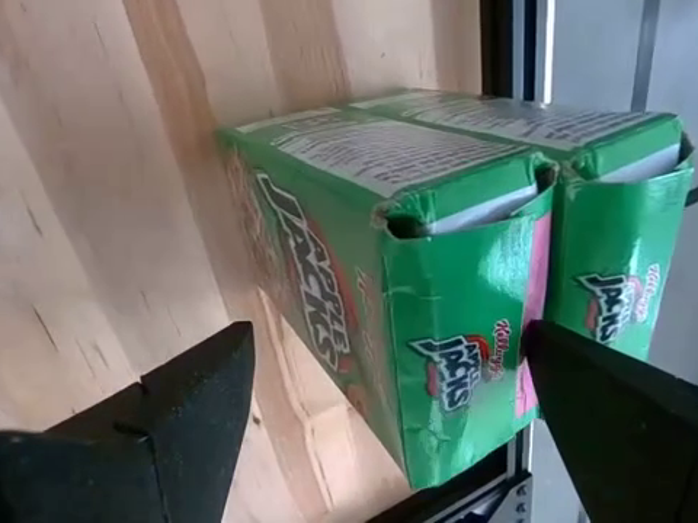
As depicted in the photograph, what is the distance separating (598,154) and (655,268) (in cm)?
3.3

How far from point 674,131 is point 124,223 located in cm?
17.3

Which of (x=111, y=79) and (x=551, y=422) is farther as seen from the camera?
(x=111, y=79)

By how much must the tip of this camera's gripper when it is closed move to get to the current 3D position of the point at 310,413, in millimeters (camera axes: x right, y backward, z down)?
(-32, -142, 62)

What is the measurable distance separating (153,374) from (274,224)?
72mm

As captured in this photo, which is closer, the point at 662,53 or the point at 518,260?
the point at 518,260

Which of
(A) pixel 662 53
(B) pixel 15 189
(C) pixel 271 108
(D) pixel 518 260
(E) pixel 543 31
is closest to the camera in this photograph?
(D) pixel 518 260

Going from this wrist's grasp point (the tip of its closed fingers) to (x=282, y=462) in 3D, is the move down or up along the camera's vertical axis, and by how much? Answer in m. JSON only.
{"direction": "down", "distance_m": 0.090}

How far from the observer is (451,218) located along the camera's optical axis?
8.3 cm

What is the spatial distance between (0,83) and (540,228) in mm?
162

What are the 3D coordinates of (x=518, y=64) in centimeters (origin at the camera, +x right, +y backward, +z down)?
(7.6, -20.9, -8.8)

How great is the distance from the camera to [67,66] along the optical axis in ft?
0.495

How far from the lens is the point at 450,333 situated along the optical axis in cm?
9.0

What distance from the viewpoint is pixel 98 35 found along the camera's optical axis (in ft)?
0.497

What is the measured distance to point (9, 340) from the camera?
174mm

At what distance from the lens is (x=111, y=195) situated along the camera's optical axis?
17.0 cm

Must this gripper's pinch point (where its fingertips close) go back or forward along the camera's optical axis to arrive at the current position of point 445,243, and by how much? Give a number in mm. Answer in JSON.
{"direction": "back", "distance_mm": 28}

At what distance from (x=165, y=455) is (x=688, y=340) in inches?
111.38

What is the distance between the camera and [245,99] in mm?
178

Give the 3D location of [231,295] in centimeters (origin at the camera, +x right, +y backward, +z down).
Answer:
(-5.1, -20.6, 1.5)

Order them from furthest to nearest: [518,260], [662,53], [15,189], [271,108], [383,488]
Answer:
1. [662,53]
2. [383,488]
3. [271,108]
4. [15,189]
5. [518,260]

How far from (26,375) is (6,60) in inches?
4.45

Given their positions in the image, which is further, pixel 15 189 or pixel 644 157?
pixel 15 189

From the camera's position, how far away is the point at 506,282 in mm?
91

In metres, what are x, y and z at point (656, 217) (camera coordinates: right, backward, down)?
(0.066, -0.101, -0.010)

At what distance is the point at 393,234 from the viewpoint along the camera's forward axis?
8.2 centimetres

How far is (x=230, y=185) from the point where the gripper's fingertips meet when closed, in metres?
0.107
